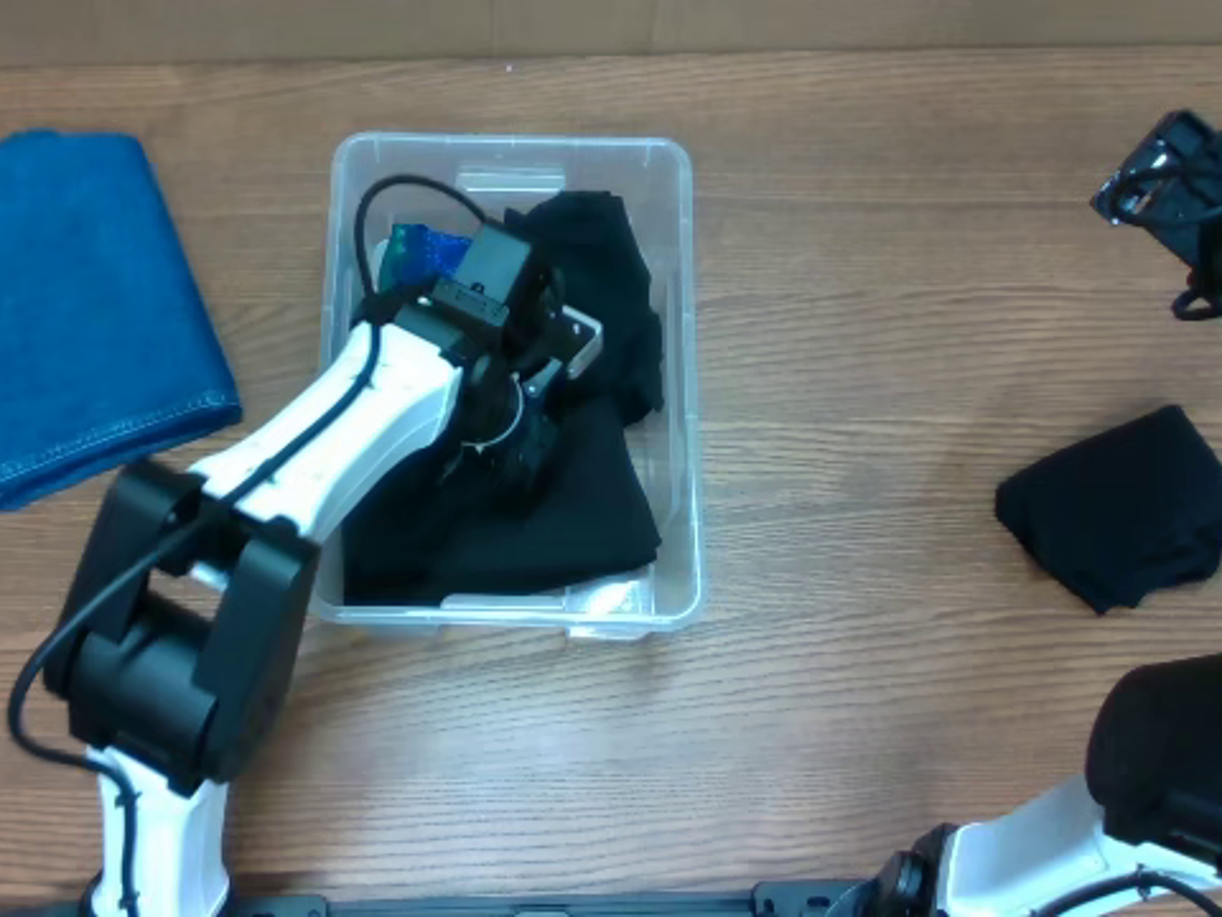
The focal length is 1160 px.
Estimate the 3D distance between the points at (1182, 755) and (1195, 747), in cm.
0.8
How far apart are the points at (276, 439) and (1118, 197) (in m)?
0.494
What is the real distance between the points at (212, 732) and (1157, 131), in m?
0.596
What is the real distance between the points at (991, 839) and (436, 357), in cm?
40.5
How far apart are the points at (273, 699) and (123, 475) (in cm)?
12.2
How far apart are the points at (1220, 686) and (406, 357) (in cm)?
38.9
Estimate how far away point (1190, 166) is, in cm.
63.0
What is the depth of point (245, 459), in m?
0.519
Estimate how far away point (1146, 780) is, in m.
0.459
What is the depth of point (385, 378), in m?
0.595
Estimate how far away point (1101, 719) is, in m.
0.518
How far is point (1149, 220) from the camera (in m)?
0.636
